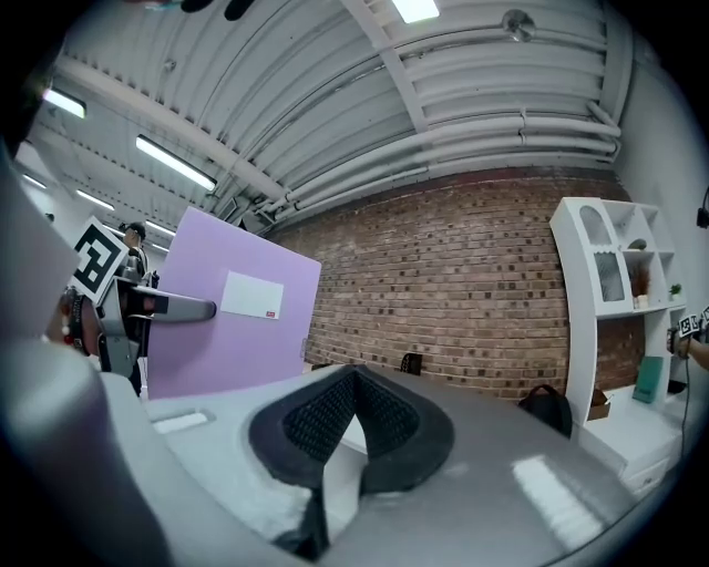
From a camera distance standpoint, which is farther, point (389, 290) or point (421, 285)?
point (389, 290)

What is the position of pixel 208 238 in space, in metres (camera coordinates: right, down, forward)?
(-0.198, -0.060, 0.180)

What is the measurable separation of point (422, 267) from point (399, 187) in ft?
3.00

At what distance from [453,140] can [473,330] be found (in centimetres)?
151.3

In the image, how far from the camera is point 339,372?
0.10 meters

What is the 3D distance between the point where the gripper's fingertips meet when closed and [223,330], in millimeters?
204

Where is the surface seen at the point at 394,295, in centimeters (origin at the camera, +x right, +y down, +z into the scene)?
(30.0, 9.5, 123.4)

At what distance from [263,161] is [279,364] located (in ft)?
7.96

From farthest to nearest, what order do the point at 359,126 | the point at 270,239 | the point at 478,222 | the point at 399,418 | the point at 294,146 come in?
the point at 270,239 > the point at 294,146 > the point at 359,126 > the point at 478,222 > the point at 399,418

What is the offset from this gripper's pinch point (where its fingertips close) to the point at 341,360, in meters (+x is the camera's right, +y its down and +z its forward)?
(-0.101, 0.587, 1.191)

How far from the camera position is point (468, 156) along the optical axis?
104.4 centimetres

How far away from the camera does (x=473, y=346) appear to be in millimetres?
862

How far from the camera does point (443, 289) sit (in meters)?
1.06

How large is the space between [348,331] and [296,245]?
4.579 feet

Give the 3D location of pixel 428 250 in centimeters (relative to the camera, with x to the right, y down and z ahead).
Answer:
(55.4, -24.1, 119.6)

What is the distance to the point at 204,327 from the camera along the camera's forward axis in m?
0.18

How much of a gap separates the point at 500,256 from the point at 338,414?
4.290 ft

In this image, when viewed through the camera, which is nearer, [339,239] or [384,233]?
[384,233]

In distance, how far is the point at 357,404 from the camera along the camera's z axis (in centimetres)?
9.6

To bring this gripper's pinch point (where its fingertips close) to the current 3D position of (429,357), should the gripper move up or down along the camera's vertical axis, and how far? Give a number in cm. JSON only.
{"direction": "down", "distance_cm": 43.1}

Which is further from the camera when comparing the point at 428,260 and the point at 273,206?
the point at 273,206

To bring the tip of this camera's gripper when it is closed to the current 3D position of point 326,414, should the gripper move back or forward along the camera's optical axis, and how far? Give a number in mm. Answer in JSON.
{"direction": "back", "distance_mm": 33}

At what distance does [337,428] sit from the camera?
0.263 feet

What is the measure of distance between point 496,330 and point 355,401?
1.14 metres

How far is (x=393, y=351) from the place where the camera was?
1.11 m

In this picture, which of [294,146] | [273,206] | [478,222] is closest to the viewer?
[478,222]

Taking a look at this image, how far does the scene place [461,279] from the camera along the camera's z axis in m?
1.01
